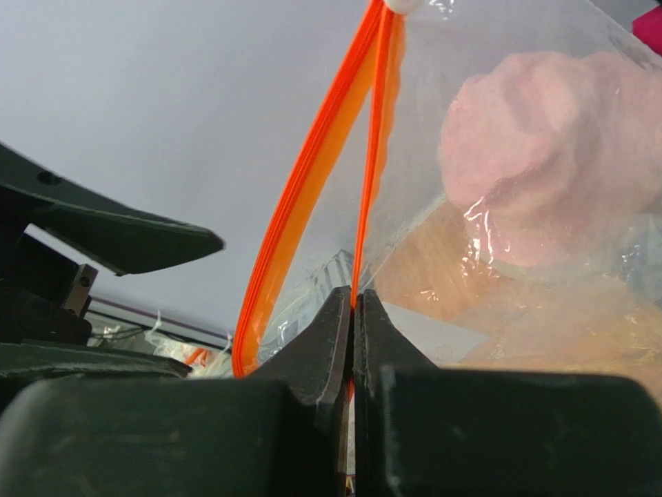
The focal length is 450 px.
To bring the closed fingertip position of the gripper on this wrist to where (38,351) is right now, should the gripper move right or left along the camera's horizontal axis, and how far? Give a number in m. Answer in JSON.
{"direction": "left", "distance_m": 0.112}

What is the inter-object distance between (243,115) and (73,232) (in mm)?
380

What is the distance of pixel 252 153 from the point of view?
23.56 inches

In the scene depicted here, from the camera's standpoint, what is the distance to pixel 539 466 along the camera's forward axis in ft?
0.096

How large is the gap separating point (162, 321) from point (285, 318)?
212mm

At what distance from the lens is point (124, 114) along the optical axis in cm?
53.5

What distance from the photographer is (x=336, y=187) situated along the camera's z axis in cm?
66.6

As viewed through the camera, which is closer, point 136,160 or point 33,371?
point 33,371

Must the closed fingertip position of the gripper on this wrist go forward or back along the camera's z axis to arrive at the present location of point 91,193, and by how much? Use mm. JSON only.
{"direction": "forward", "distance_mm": 60}

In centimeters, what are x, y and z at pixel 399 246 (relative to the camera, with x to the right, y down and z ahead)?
(10.4, -0.4, 66.8)

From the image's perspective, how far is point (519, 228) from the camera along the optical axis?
1.449ft

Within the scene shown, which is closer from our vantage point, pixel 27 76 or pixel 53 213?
pixel 53 213

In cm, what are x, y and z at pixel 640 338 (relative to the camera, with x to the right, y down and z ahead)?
(27.7, 8.1, 38.2)

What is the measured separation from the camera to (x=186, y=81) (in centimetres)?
51.9

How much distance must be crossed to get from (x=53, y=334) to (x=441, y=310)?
44.3cm

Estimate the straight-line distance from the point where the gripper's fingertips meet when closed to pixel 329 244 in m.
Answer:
0.603

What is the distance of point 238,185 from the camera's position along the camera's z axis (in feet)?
2.071

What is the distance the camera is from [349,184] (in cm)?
66.4

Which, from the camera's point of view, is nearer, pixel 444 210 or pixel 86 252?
pixel 86 252

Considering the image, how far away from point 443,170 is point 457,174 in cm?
2.1

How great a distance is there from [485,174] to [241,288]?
49.6 centimetres

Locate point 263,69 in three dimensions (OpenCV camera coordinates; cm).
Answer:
(-7.8, -21.0, 52.3)

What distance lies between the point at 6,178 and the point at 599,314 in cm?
46.5

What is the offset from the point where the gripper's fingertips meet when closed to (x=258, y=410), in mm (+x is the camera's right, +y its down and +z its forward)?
(-12, -4, -115)

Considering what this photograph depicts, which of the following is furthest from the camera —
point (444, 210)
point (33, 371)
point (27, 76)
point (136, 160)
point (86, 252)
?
point (444, 210)

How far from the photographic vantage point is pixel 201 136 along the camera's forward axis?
22.46 inches

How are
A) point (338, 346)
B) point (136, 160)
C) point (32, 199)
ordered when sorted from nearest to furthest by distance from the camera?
point (338, 346) < point (32, 199) < point (136, 160)
